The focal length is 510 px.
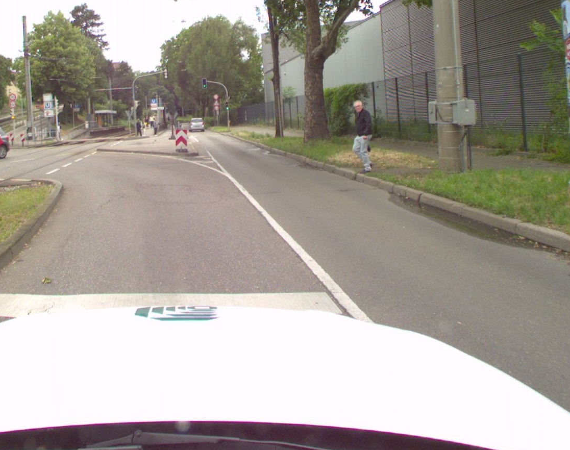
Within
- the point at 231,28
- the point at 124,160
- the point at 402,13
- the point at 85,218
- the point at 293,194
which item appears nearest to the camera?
the point at 85,218

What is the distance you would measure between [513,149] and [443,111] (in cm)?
462

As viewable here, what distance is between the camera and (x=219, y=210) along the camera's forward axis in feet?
27.7

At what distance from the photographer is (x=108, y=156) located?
20.5 m

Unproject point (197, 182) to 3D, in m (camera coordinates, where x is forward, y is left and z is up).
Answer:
(12.30, 2.18, 0.99)

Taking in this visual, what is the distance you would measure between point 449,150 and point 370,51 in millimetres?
23098

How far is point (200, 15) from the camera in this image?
70.8m

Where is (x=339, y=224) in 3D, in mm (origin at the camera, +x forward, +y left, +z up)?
(7750, -696, 43)

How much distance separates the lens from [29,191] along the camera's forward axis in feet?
30.9

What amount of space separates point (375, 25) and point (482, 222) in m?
25.9

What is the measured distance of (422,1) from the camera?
1496 centimetres

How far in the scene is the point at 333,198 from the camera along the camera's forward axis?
33.3 ft

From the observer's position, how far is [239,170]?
15.2 metres

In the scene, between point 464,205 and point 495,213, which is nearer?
point 495,213

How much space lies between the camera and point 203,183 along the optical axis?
11.9 m

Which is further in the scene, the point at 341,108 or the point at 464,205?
the point at 341,108

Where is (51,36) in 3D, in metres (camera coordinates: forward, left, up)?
(50.16, 25.91, 20.23)

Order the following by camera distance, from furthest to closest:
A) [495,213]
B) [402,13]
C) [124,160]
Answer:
[402,13]
[124,160]
[495,213]

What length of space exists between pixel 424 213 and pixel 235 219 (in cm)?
317

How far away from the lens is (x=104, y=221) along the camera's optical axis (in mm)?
7330

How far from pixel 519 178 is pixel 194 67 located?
5979 centimetres

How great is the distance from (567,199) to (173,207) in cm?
570
